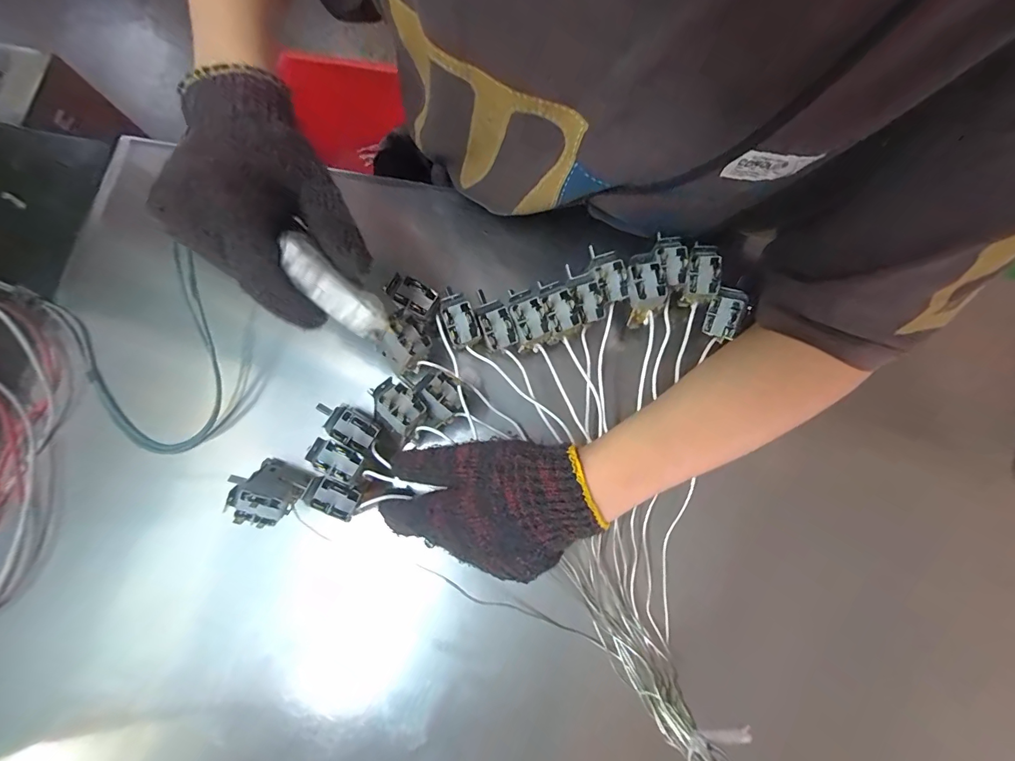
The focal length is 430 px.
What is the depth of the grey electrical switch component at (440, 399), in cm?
31.8
